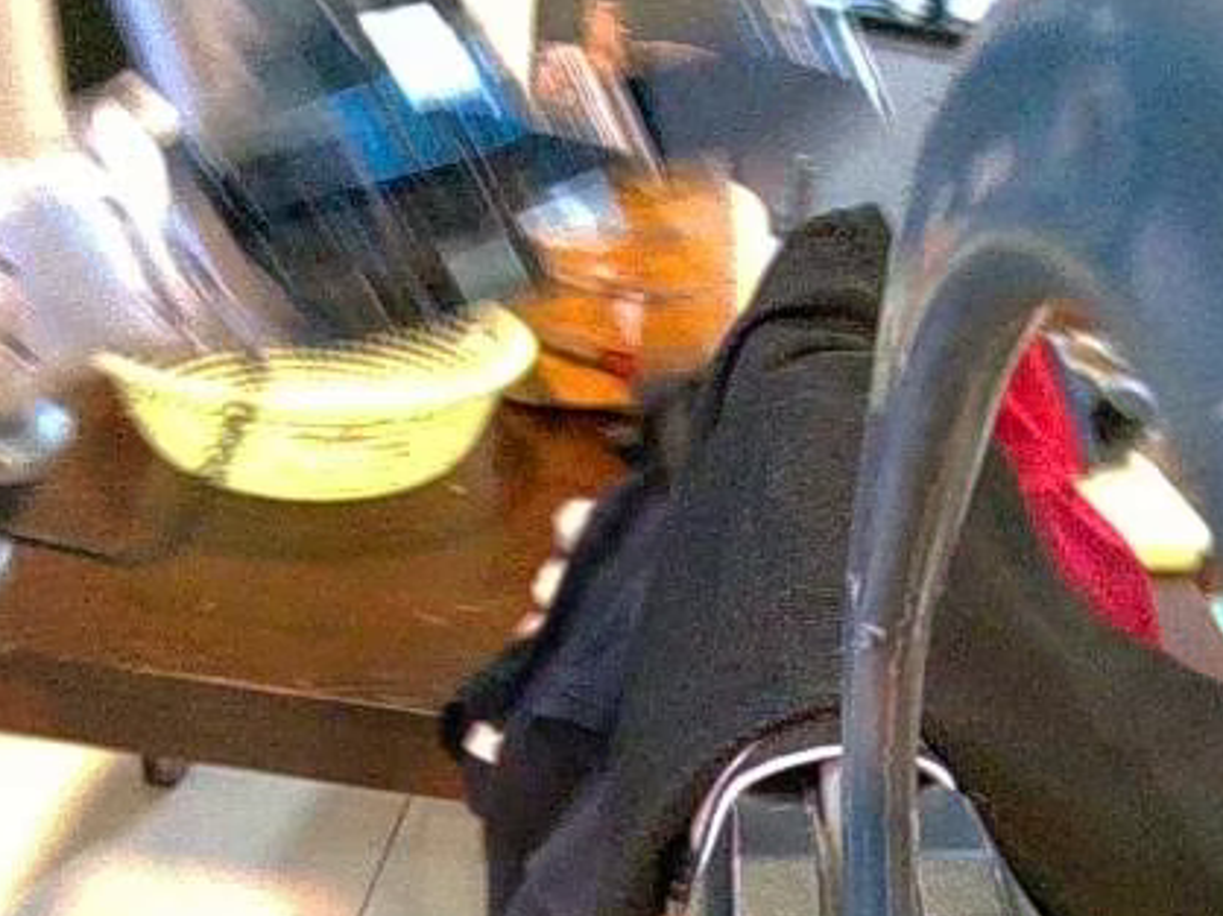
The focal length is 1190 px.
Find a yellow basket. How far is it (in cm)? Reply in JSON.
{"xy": [332, 408], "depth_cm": 73.6}
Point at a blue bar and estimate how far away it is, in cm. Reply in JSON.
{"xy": [887, 657], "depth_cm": 6.8}
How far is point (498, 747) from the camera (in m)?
0.611
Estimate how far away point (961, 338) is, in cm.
5.5
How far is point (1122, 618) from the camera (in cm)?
62.0
